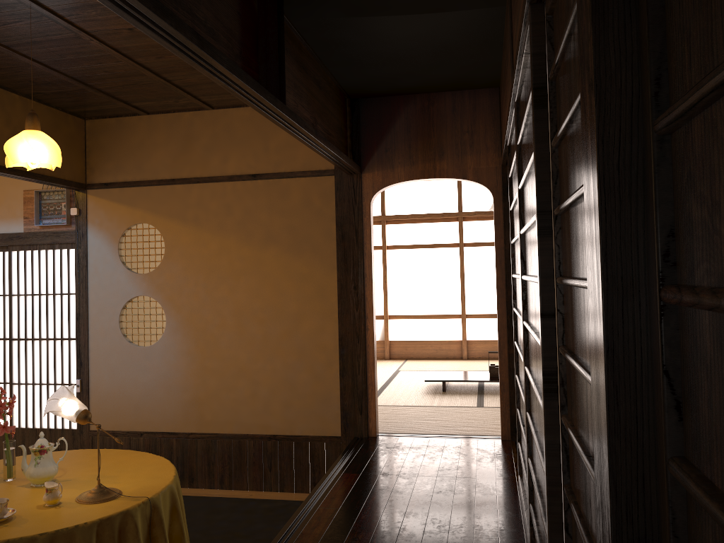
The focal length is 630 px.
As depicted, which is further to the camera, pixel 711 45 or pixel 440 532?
pixel 440 532

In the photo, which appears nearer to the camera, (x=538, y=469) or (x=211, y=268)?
(x=538, y=469)

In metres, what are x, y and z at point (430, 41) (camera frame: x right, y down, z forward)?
(0.40, -1.24, 3.67)

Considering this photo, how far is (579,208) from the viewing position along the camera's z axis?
1412mm

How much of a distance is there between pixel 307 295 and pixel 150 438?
5.77ft

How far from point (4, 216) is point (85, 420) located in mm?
3323

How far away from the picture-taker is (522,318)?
270cm

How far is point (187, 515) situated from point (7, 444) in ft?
5.49

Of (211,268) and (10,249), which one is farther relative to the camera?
(10,249)

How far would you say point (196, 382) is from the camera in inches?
198

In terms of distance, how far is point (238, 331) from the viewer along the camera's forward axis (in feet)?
16.3

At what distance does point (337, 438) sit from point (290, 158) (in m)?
2.20

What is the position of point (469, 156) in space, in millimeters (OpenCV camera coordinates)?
(796, -719, 4659)

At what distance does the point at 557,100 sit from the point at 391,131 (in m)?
3.09

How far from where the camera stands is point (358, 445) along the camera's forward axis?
4531 mm

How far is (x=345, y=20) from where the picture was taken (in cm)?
333

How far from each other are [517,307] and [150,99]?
125 inches

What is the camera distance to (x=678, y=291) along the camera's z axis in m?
0.65

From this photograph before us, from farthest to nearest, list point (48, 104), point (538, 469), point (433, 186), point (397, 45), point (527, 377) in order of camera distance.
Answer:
1. point (433, 186)
2. point (48, 104)
3. point (397, 45)
4. point (527, 377)
5. point (538, 469)

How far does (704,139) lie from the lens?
61 centimetres

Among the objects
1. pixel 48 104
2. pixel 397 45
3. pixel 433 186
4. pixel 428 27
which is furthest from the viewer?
pixel 433 186

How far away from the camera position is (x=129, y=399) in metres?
5.14

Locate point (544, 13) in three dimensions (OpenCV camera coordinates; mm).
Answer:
(522, -689, 1797)
